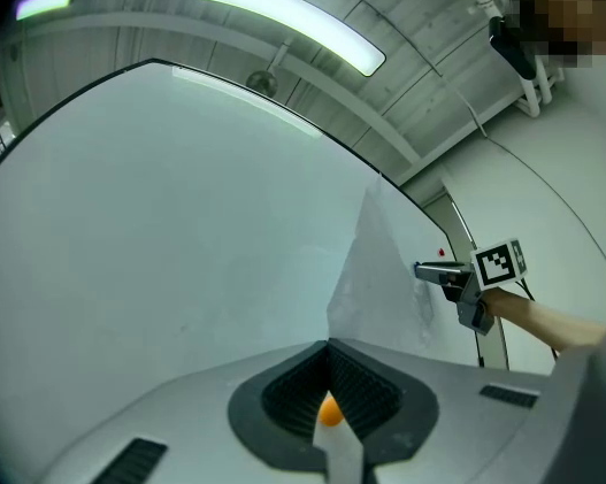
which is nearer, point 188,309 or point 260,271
point 188,309
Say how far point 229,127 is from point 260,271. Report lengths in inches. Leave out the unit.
9.4
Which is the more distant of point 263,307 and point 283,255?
point 283,255
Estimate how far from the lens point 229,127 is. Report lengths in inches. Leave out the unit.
9.7
